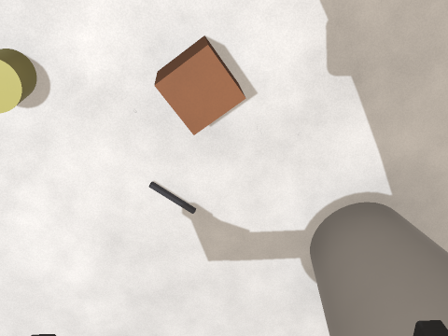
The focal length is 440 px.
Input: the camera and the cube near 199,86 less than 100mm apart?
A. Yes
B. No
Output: B
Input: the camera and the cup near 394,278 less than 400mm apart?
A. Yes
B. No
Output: A
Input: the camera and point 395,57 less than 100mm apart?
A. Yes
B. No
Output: B
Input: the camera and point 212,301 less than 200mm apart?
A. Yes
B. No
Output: B
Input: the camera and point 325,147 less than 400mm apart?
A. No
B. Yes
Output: B
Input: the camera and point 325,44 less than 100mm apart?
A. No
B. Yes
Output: A
